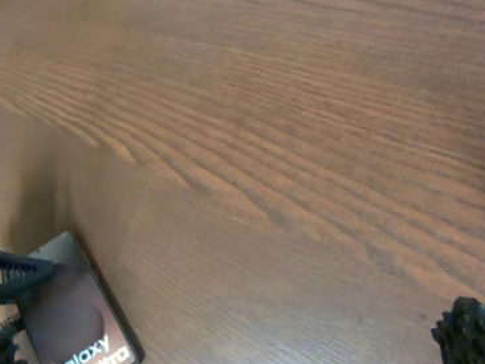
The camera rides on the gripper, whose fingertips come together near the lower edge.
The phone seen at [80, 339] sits 13.0 inches from the gripper's fingertips.
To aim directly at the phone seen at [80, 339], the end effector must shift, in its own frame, down.
